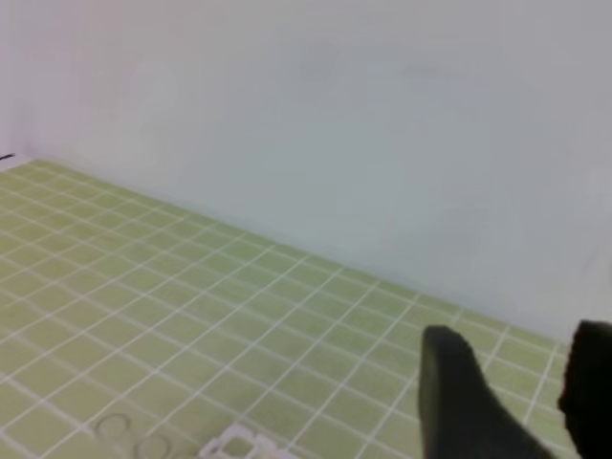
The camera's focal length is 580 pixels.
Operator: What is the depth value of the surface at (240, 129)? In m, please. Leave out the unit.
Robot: 0.689
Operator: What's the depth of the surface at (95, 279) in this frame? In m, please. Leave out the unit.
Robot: 0.624
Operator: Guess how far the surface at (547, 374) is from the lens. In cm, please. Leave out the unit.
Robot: 53.5
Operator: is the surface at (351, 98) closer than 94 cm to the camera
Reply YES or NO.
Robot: YES
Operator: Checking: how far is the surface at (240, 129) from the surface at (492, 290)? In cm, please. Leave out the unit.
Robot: 33.7
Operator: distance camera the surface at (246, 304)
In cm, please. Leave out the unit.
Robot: 59.9
